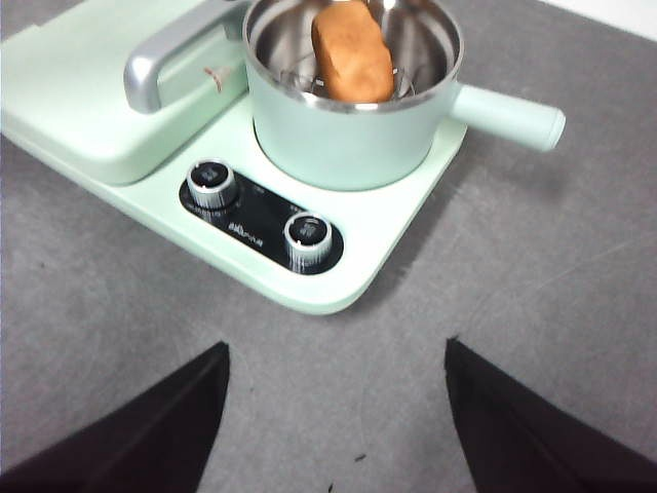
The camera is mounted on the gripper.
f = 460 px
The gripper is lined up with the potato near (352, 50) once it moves 1 centimetre to the right and 8 centimetres up.
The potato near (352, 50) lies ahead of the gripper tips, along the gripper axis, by 25 centimetres.
